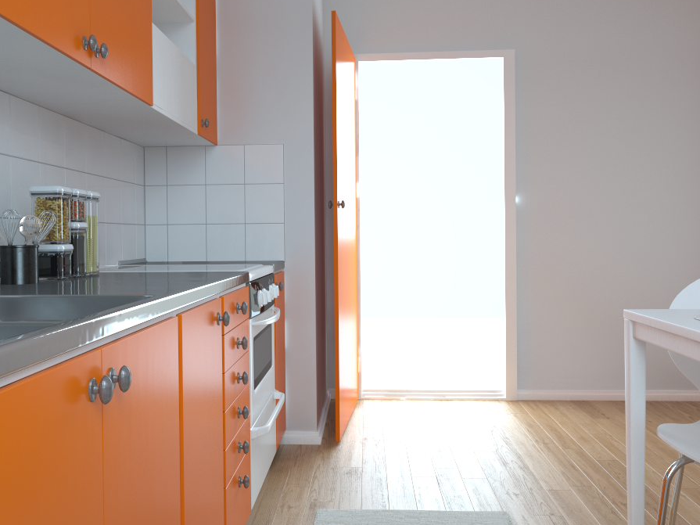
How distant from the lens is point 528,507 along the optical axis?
2.54 metres

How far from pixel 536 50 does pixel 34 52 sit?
3.20 m

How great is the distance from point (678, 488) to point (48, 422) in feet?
6.10

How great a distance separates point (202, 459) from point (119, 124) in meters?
1.48

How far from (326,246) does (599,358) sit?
1.73 m

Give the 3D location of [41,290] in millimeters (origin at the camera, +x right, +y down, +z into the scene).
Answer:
(-678, 62, 1497)

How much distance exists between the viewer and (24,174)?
2.10 metres

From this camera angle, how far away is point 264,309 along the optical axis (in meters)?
2.51

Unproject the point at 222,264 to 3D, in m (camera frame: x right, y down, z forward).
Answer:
(-0.53, 0.01, 2.85)

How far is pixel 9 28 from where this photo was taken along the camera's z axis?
1386mm

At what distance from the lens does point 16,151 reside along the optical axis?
205 centimetres

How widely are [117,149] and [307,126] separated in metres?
0.87

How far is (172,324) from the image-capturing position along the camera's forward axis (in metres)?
1.37

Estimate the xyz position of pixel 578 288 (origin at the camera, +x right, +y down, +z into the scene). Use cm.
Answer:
(134, 15, 415)

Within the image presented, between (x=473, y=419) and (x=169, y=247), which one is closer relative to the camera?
(x=169, y=247)

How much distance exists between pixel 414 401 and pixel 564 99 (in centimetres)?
197

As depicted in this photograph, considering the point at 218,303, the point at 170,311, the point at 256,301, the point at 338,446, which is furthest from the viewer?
the point at 338,446

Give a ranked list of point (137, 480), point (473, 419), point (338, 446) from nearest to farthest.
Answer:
point (137, 480)
point (338, 446)
point (473, 419)

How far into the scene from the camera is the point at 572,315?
4.15 metres

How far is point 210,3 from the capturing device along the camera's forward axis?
122 inches

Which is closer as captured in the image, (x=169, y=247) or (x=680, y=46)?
(x=169, y=247)

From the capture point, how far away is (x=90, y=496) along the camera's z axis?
96cm
